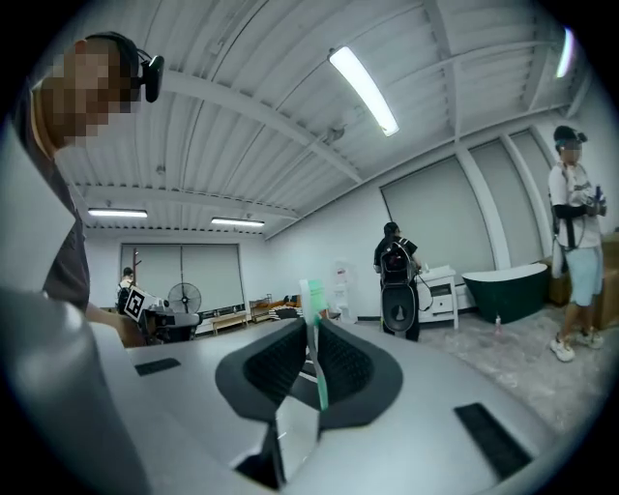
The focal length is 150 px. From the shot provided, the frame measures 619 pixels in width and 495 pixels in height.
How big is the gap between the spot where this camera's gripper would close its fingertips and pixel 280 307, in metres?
4.184

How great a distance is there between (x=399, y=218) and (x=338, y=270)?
1.543 m

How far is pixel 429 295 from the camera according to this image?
162.3cm

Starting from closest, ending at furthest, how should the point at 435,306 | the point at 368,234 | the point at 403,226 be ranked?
the point at 435,306 < the point at 403,226 < the point at 368,234

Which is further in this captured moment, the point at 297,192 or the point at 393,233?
the point at 297,192

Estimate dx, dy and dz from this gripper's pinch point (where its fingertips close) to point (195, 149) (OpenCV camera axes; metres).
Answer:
(-1.477, -1.313, 1.243)

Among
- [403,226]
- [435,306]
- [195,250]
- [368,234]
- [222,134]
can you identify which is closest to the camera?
[222,134]

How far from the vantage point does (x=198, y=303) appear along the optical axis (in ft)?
9.615

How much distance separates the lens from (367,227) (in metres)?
2.831

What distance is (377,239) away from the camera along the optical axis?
2685mm

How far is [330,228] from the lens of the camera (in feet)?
11.180

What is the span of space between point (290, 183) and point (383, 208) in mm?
1841

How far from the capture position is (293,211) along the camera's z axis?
3.782 metres

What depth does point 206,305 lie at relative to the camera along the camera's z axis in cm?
345.4

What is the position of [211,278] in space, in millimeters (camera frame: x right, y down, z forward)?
(-2964, 889, 3736)

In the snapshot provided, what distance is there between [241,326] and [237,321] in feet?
1.423

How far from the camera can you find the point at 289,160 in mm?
2026

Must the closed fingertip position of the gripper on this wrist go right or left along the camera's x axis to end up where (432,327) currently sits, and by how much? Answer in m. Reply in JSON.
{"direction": "right", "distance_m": 1.769}

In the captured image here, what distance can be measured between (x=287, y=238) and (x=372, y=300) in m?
2.928

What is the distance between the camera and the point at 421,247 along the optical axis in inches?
87.31

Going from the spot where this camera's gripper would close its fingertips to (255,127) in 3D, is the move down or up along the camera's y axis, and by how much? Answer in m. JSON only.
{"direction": "up", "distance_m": 1.473}

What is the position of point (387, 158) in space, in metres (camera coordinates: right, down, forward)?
(1.345, -1.639, 2.238)

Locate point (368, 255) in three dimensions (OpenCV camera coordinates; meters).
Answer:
(1.094, 0.143, 2.804)

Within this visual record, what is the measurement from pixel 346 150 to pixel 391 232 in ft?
4.830

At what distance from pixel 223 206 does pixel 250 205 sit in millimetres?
568

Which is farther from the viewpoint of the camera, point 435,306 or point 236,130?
point 435,306
